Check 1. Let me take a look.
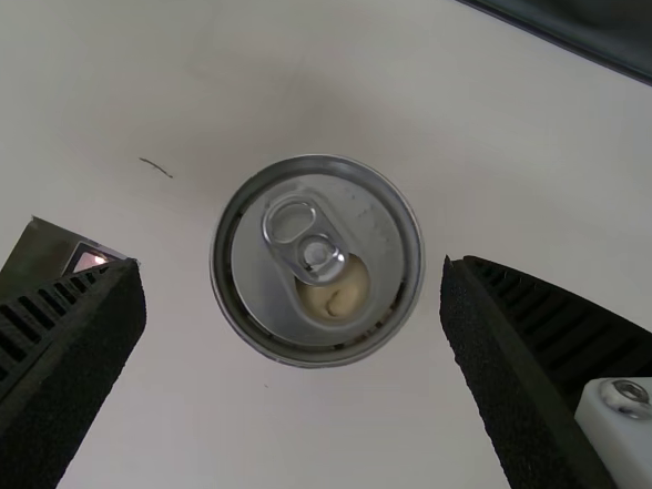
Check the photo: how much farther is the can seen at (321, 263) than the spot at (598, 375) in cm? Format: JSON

{"value_cm": 17.7}

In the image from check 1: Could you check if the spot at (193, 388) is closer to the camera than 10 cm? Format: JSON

{"value": false}

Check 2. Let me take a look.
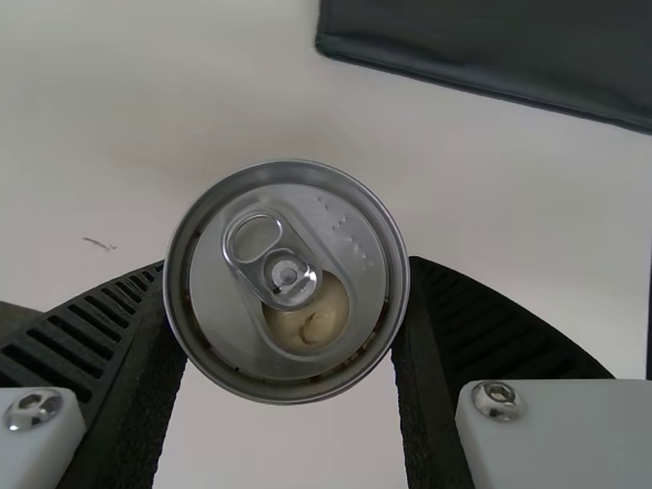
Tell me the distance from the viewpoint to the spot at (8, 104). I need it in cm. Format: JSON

{"value_cm": 33.1}

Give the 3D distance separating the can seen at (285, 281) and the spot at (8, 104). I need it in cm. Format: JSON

{"value_cm": 35.3}

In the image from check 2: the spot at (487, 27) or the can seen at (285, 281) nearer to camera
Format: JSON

{"value": "can seen at (285, 281)"}

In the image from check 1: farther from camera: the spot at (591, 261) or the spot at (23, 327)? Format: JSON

{"value": "spot at (591, 261)"}

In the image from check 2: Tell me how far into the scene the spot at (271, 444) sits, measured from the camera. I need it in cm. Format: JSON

{"value_cm": 28.0}

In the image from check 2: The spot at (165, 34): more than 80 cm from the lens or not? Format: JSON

{"value": false}

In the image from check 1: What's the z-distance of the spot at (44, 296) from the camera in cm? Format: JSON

{"value_cm": 9.2}

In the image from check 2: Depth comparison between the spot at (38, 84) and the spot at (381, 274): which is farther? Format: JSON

{"value": "spot at (38, 84)"}

